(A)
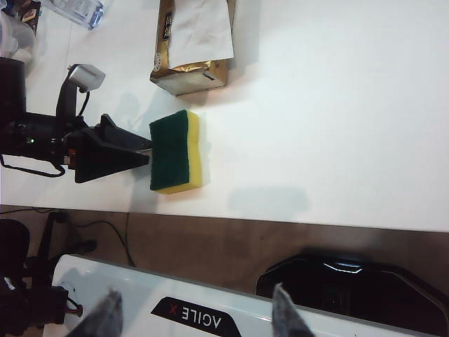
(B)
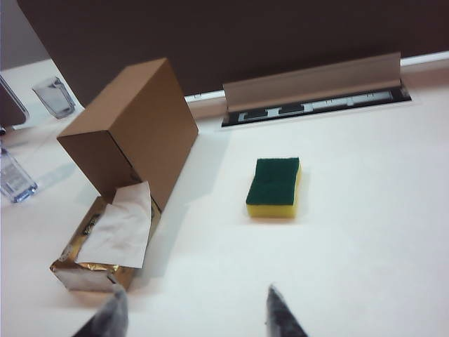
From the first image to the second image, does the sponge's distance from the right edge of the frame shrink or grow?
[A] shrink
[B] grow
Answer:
A
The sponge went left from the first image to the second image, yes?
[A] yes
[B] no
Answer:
B
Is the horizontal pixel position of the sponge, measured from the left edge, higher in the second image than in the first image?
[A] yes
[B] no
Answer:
A
